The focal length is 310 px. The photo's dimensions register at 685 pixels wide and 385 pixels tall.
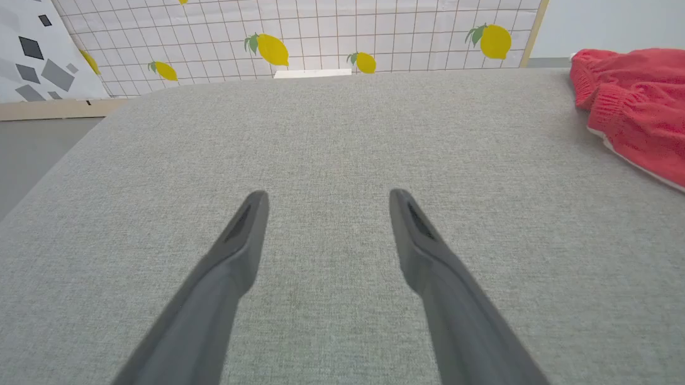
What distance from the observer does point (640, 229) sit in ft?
0.63

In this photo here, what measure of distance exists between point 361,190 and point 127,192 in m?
0.19

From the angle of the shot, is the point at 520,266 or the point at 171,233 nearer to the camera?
the point at 520,266

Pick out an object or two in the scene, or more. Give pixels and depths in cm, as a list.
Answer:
- lemon-print panel (307, 20): 74.9 cm

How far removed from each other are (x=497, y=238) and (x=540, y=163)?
0.08 meters

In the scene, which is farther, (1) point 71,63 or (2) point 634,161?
(1) point 71,63

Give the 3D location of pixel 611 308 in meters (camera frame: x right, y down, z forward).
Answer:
(0.135, 0.059, 0.162)

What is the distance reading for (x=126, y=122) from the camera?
322 millimetres

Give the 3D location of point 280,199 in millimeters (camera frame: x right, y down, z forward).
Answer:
(-44, 5, 216)

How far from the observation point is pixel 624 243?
185 mm

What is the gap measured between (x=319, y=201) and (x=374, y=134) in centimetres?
8.7

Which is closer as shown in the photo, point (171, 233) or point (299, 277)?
point (299, 277)

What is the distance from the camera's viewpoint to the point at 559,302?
164mm

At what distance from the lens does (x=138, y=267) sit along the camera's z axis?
0.18 metres

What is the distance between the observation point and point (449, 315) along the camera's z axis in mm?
69

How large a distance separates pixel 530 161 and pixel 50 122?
142.9 centimetres

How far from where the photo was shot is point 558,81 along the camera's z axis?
335mm

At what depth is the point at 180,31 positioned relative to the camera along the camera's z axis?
76.3 cm
